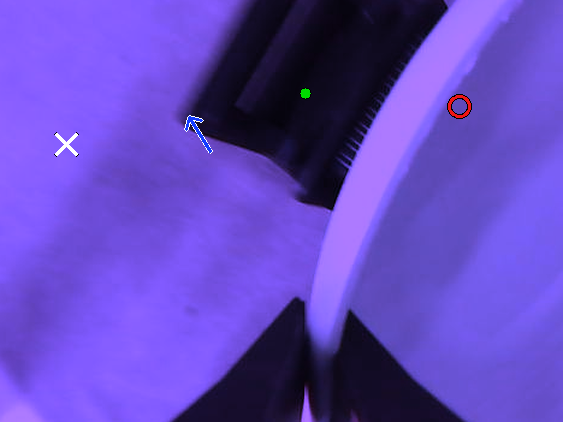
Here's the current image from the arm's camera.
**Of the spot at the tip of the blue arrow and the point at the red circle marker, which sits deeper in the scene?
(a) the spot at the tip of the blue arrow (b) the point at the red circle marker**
(a)

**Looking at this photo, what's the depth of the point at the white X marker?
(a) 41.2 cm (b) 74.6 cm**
(a)

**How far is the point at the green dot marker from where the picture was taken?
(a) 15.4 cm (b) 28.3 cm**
(b)

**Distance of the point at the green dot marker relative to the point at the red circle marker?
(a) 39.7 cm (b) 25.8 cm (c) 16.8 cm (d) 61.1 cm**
(c)

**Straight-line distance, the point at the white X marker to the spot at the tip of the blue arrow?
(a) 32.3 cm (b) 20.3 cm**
(b)

